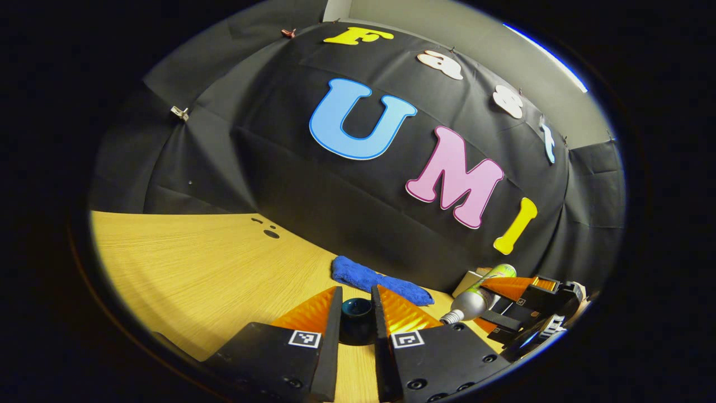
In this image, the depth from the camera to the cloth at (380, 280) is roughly 20.3 inches.
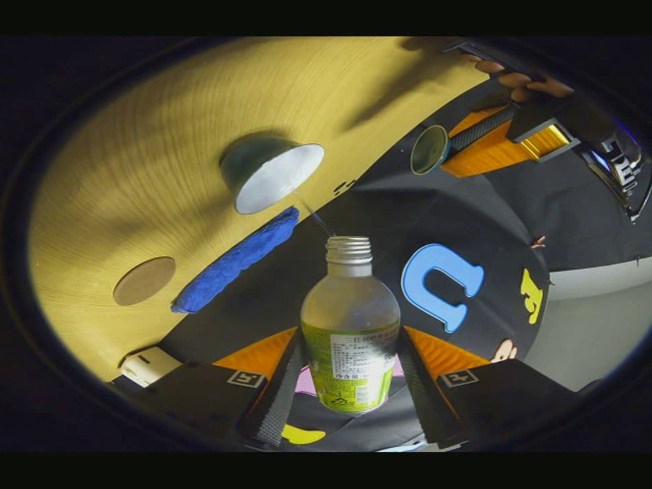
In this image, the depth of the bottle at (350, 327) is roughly 4.0 inches.
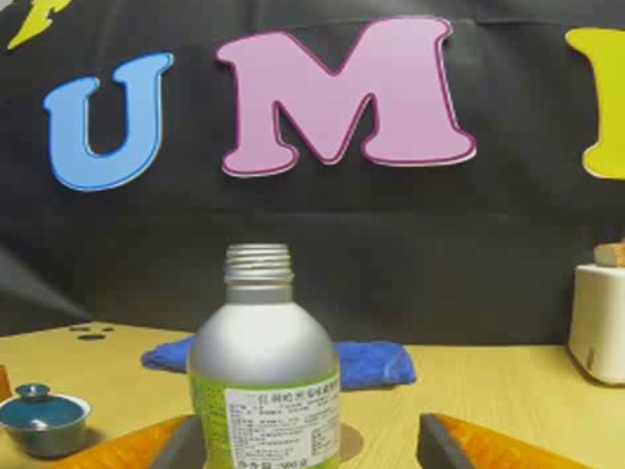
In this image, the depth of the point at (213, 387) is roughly 6.0 inches.
